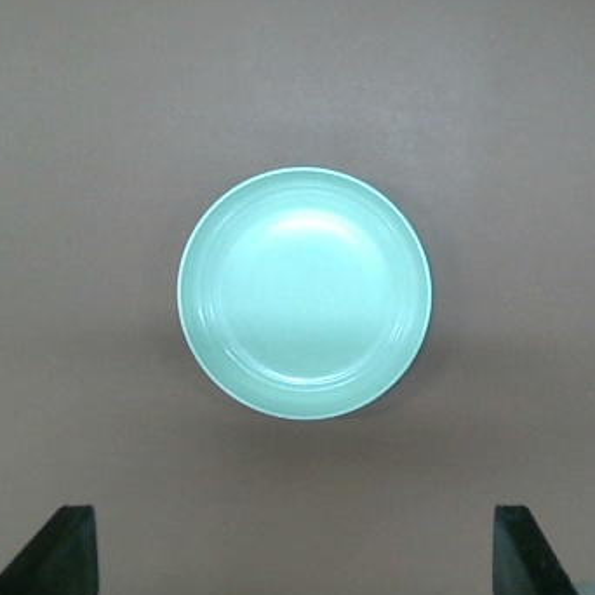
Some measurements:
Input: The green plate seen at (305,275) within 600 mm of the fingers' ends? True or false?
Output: True.
